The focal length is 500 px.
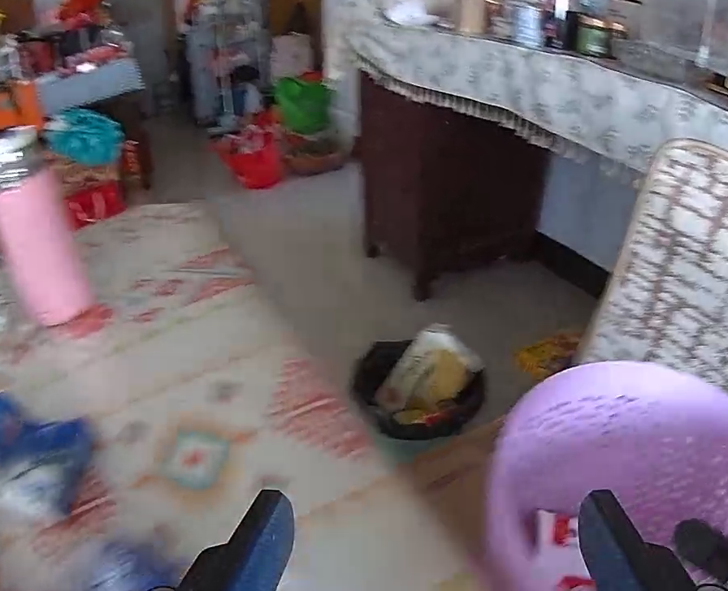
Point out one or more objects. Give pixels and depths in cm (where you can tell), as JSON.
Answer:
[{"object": "table", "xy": [197, 443], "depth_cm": 29.9}, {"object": "crumpled blue wrapper", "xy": [8, 437]}, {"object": "wastebasket", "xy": [643, 427], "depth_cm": 32.1}, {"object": "black bin", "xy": [420, 386], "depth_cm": 100.9}, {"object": "pink thermos", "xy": [30, 232], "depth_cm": 36.6}]

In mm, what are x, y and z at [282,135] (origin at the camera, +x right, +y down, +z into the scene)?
(-495, -946, 2820)

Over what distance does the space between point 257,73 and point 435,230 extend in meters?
2.809

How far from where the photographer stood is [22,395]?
34.6 cm

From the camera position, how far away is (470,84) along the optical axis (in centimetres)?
110.0

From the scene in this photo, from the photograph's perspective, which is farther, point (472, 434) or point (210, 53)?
point (210, 53)

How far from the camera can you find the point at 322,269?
188.1 centimetres

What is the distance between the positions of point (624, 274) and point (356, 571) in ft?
1.561

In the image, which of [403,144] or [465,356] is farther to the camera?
[403,144]

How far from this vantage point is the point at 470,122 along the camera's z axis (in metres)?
1.396

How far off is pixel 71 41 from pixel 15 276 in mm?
2946

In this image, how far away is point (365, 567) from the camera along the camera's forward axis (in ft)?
0.735

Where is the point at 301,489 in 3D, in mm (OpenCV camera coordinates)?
(-37, 108, 267)

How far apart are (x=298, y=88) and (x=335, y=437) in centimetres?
278.6

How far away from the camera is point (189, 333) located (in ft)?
1.289

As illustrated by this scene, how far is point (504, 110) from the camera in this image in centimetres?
103.8

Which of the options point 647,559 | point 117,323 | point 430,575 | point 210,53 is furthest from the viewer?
point 210,53

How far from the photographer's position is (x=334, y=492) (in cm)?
26.4
